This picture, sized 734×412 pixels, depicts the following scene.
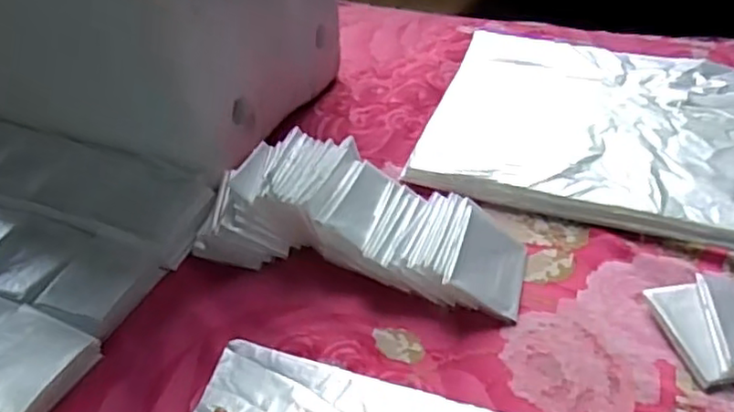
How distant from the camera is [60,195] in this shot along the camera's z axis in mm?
595

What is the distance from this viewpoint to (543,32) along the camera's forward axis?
889 millimetres

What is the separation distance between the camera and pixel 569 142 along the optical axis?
676 mm

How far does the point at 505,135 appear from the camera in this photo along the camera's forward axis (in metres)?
0.692

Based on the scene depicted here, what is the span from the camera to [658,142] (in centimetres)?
66.4

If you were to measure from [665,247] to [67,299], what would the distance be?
49.2 cm

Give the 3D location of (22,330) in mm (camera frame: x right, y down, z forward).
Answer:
(-258, 93, 496)

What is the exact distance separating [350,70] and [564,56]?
0.256 m

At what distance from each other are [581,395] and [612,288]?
0.109 meters

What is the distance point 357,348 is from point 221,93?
0.850 feet

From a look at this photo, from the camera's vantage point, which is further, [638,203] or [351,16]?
[351,16]

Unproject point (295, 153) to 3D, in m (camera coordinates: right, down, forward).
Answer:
(-0.065, -0.047, 0.607)

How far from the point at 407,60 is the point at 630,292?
1.396 ft

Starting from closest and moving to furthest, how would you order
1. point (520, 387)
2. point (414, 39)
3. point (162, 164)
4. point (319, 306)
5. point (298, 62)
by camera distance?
point (520, 387) → point (319, 306) → point (162, 164) → point (298, 62) → point (414, 39)

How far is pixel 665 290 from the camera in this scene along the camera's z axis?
0.522 meters

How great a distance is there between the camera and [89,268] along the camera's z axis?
1.780 feet

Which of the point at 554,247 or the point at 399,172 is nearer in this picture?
the point at 554,247

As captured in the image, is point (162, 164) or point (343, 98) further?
point (343, 98)

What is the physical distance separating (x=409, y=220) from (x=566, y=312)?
144 mm

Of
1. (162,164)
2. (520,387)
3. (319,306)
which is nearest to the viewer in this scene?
(520,387)

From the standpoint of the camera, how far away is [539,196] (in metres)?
0.611

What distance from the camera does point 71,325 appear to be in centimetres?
50.7

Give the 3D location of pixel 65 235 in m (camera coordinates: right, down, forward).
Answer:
(-0.257, 0.025, 0.567)
